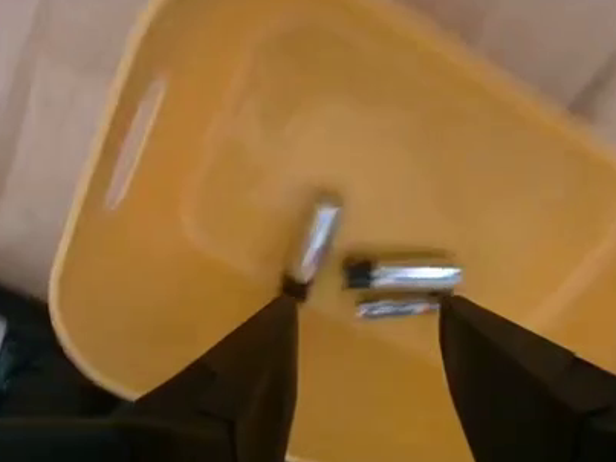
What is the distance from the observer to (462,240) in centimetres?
22.7

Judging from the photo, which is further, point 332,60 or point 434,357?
point 434,357

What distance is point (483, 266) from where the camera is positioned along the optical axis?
23.3 centimetres

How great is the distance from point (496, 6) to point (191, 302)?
6.74 inches

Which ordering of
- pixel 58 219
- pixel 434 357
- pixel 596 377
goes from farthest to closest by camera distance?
pixel 434 357 > pixel 58 219 > pixel 596 377

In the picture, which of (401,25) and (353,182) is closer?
(401,25)

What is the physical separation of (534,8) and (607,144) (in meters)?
0.066

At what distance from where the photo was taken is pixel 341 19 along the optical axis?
0.613 feet

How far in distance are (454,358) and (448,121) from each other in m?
0.129

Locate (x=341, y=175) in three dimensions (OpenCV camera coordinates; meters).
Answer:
(0.015, -0.024, 0.215)

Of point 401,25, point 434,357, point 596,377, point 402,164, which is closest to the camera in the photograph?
point 596,377

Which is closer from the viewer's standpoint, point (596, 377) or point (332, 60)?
point (596, 377)

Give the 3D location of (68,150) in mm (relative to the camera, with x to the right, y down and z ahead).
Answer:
(-103, -35, 216)

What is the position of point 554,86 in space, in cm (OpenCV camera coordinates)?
(9.9, -5.8, 19.4)

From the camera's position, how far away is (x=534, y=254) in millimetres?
229

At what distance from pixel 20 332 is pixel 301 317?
5.17 inches

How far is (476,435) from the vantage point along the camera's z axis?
88 mm

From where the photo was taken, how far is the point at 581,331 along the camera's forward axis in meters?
0.246

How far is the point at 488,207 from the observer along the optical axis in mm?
219

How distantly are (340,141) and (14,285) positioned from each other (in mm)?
177

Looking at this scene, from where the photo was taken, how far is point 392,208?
0.221 meters

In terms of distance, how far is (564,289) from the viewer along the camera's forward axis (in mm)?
237

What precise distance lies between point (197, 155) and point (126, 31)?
0.055 metres
